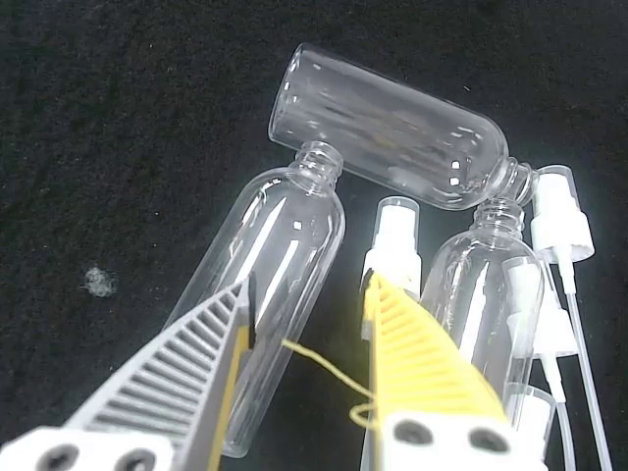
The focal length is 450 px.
the surface at (x=442, y=219) camera distance = 0.201 meters.
the surface at (x=420, y=433) depth from viewpoint = 0.075 meters.
the surface at (x=21, y=426) depth estimate = 0.152 meters.
distance camera to the surface at (x=586, y=109) = 0.238 meters.
greater camera distance (the surface at (x=172, y=189), the surface at (x=573, y=89)) = The surface at (x=573, y=89).
true distance the surface at (x=442, y=219) to the surface at (x=172, y=189) = 0.119 meters.
